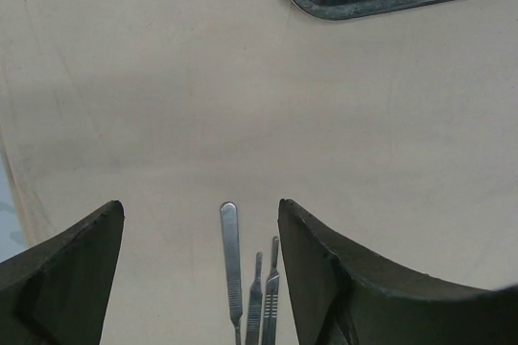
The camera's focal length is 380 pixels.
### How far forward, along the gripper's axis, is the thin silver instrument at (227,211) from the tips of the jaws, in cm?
The thin silver instrument at (227,211) is 5.8 cm ahead.

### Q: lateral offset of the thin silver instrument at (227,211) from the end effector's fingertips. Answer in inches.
0.5 in to the right to line up with the thin silver instrument at (227,211).

